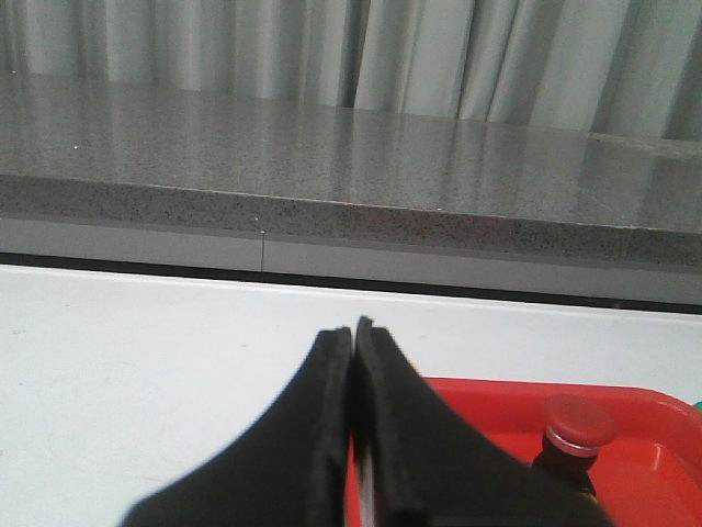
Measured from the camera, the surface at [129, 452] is 34.2 centimetres away.
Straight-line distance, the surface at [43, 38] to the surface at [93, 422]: 91.9 centimetres.
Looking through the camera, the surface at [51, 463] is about 32.7 centimetres away.
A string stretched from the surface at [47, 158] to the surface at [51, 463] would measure 36.3 centimetres.
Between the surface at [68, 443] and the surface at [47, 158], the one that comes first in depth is the surface at [68, 443].
